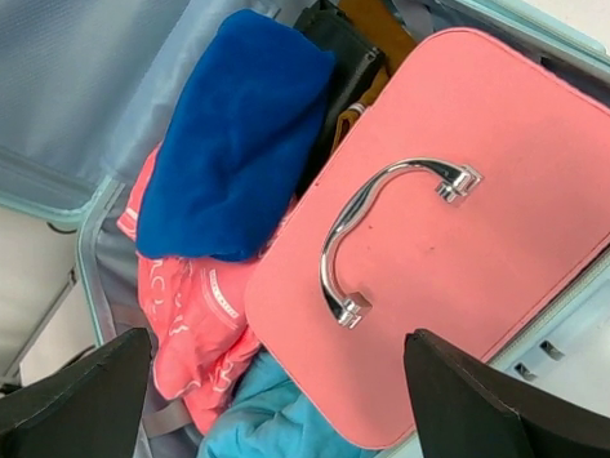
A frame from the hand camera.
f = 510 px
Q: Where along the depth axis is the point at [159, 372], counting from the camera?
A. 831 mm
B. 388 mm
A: B
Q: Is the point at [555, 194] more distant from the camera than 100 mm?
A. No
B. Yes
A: B
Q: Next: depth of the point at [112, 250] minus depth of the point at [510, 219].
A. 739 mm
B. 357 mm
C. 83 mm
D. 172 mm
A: B
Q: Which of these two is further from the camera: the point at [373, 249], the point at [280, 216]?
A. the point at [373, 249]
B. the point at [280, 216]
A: B
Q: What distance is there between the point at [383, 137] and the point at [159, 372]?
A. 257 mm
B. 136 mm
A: A
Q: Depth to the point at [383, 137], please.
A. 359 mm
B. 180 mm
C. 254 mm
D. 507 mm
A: C
